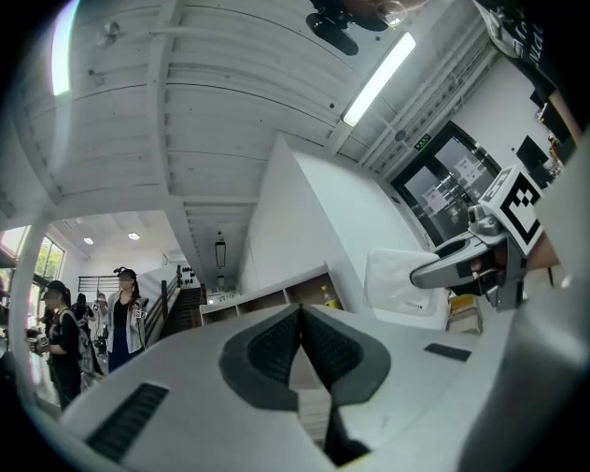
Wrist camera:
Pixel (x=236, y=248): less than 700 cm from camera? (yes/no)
Yes
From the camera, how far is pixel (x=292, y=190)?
119 cm
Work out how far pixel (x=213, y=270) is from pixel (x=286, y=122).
431 cm
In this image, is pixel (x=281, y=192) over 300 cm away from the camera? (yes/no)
No
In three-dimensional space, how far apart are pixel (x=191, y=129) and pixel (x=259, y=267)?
205 cm
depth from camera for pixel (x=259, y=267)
223 cm
